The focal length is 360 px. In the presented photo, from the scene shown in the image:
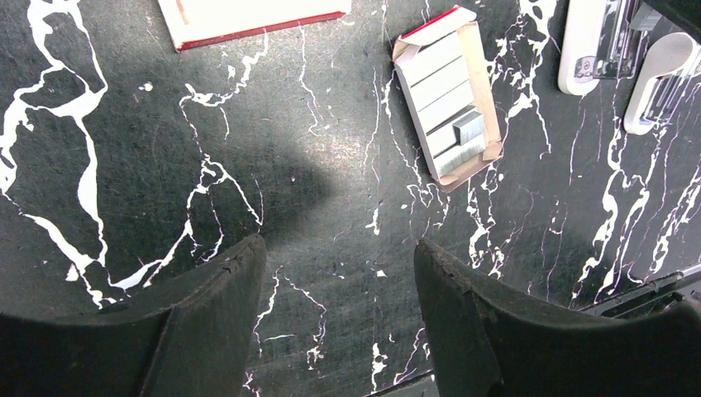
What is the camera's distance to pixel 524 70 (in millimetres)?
206

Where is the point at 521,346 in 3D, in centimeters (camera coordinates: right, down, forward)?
(3.0, 2.4, 6.0)

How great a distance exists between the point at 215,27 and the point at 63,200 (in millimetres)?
88

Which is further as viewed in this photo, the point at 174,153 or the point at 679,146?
the point at 679,146

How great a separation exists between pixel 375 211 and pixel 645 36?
0.223 meters

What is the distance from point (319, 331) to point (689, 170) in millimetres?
361

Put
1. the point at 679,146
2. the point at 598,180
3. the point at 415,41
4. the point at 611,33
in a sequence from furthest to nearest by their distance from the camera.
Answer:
the point at 679,146 → the point at 598,180 → the point at 611,33 → the point at 415,41

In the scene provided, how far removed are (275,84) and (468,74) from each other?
0.099m

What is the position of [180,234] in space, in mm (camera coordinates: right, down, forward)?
(-73, 14, 159)

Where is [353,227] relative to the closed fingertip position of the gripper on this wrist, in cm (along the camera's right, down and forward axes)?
(0.7, -0.4, 4.5)

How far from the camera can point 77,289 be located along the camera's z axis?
0.149 m

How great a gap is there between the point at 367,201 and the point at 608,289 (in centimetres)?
28.9

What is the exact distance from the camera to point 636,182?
0.961 feet

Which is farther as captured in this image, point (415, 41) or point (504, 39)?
point (504, 39)

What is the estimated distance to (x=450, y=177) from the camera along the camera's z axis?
199mm

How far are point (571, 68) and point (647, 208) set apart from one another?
19.8cm

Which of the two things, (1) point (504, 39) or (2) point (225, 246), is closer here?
(2) point (225, 246)

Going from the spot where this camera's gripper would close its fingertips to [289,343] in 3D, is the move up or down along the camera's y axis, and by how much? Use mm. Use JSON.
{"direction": "down", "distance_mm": 63}

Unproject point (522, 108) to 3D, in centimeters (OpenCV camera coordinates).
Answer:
(10.8, -5.6, 21.5)

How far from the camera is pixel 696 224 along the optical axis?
1.189 ft

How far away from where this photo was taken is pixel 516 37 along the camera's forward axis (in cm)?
19.6

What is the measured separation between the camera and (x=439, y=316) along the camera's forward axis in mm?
108

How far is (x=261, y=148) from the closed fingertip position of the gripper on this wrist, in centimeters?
5.5

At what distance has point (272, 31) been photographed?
14.6cm

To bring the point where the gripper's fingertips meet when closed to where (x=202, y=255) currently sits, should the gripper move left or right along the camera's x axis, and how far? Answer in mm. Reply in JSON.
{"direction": "left", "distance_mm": 63}

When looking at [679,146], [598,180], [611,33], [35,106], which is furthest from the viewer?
[679,146]

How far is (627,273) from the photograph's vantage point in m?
0.338
